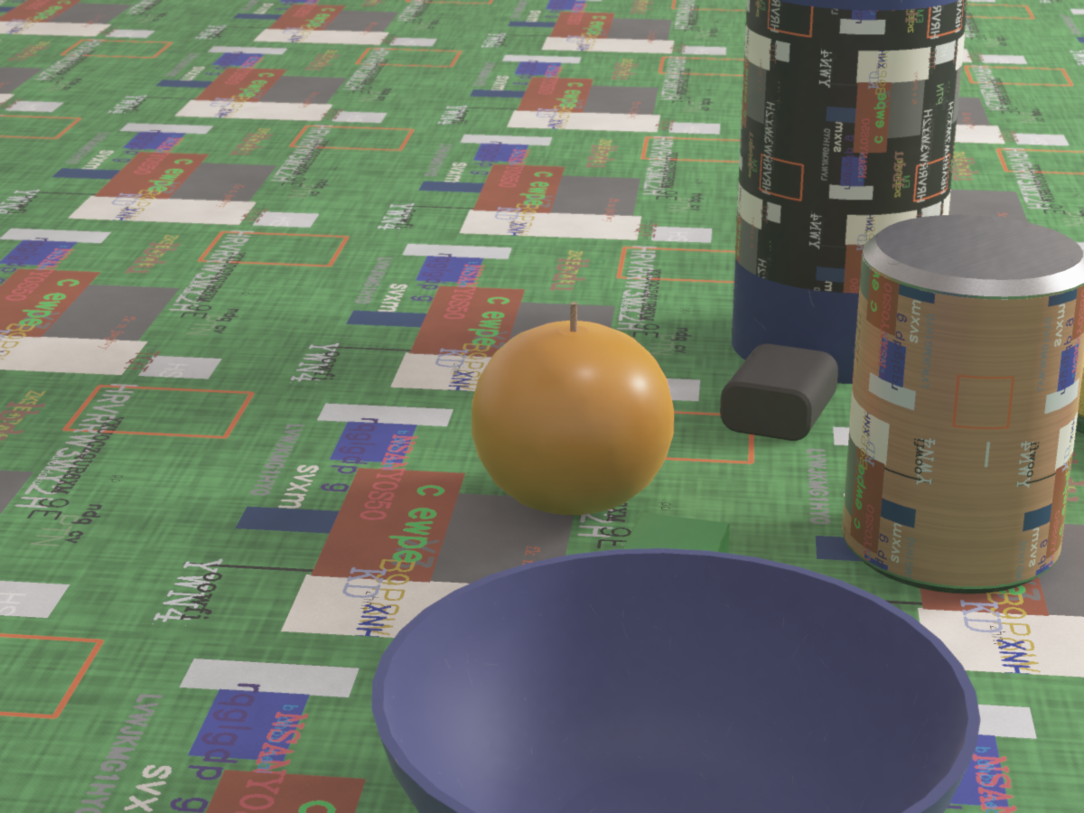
1. Tell me which of the can at (x=964, y=401) and the plug at (x=779, y=392) is more distant from the lens.
plug
2. is the spot at pixel (x=326, y=227) nearer to camera compared to the spot at pixel (x=267, y=341)
Answer yes or no.
No
3. How much distance separates the camera from the spot at pixel (x=14, y=254) in cm? Number only.
97.2
4. Which would the camera see as farther away: the spot at pixel (x=967, y=166) or the spot at pixel (x=950, y=469)?
spot at pixel (x=967, y=166)
5. In this picture, how far from the camera is the spot at pixel (x=732, y=167) in cm? Number only.
111.6
6. Is the gap between the camera and the spot at pixel (x=916, y=678) smaller than 70cm? Answer yes or no.
Yes
7. From the can at (x=964, y=401), how far is the plug at (x=779, y=392) in cm? Number only.
14.3
